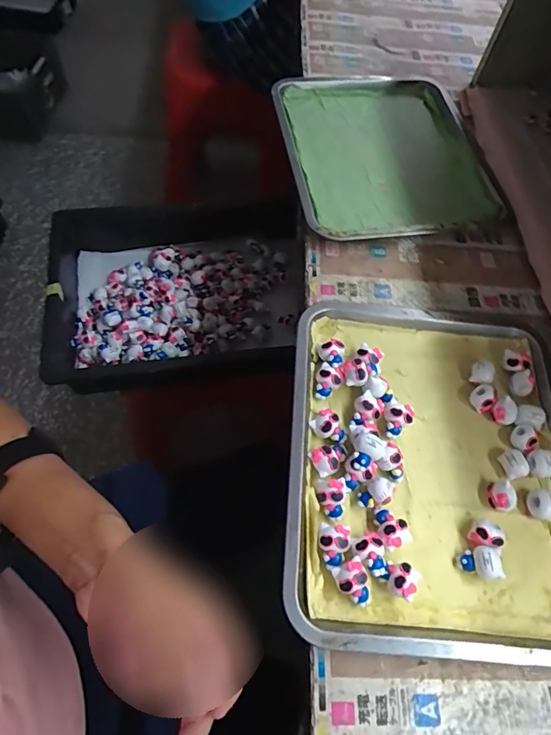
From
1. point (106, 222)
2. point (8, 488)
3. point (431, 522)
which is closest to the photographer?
point (8, 488)

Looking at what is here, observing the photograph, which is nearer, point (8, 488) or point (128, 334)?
point (8, 488)

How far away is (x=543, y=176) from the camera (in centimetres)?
60.5

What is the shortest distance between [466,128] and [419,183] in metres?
0.134

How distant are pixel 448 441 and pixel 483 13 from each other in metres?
0.882

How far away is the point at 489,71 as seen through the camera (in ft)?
2.270

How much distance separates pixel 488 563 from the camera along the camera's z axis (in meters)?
0.364

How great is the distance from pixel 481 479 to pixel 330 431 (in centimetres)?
14.6

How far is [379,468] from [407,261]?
0.257m

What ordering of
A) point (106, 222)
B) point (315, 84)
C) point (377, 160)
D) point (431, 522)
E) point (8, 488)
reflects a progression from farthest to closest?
point (106, 222) → point (315, 84) → point (377, 160) → point (431, 522) → point (8, 488)

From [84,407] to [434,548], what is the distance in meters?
0.957

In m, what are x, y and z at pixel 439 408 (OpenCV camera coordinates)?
(0.161, 0.040, 0.451)

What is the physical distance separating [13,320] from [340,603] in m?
1.186

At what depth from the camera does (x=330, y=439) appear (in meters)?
0.410

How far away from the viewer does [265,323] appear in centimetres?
74.3

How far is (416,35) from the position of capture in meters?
0.791

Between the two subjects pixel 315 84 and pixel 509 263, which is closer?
pixel 509 263

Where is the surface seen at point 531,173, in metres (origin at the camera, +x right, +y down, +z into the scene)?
(0.338, -0.255, 0.606)

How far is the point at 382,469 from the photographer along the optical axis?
1.315 ft

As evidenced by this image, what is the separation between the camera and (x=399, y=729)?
1.088 feet

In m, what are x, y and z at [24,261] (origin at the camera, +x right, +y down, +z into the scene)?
(-0.726, -0.307, 1.333)

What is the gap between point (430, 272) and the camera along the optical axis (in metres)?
0.528

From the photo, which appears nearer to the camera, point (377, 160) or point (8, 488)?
point (8, 488)
